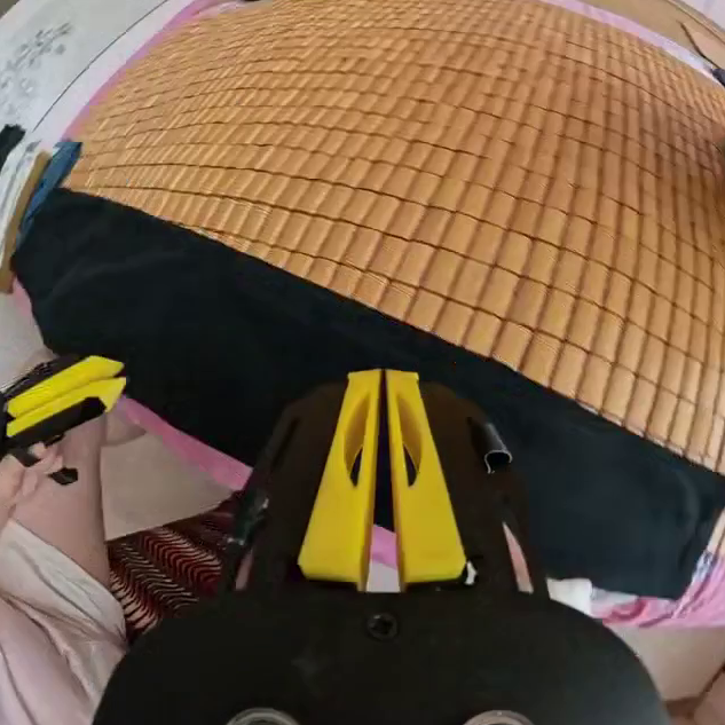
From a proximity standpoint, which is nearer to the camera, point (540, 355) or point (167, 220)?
point (540, 355)

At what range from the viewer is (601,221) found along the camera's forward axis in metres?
0.269

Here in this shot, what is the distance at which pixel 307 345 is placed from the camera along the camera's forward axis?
309 millimetres

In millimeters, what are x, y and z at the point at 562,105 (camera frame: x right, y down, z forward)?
(274, -365, 310)

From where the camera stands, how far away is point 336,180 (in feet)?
1.139

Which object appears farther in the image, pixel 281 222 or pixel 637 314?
pixel 281 222

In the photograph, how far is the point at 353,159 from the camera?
350mm

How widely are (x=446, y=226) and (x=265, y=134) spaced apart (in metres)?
0.309

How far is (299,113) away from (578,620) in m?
0.557

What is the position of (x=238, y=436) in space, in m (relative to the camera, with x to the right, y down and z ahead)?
(-0.129, 0.076, 0.316)

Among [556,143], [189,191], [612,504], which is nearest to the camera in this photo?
[612,504]

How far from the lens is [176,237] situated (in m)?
0.377

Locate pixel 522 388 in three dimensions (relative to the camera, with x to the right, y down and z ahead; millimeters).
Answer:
(139, 22, 256)

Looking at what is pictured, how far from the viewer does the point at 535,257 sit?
0.279 m

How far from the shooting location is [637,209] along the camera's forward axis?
263 mm

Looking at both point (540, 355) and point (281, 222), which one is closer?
point (540, 355)

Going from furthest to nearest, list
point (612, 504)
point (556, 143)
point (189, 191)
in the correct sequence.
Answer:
point (189, 191), point (556, 143), point (612, 504)

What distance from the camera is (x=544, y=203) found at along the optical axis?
28.8 centimetres

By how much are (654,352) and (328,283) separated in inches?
13.38

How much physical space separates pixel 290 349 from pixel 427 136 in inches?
12.13

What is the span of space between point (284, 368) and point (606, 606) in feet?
1.378

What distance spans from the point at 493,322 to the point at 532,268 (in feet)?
0.233

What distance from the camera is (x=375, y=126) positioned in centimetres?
36.0
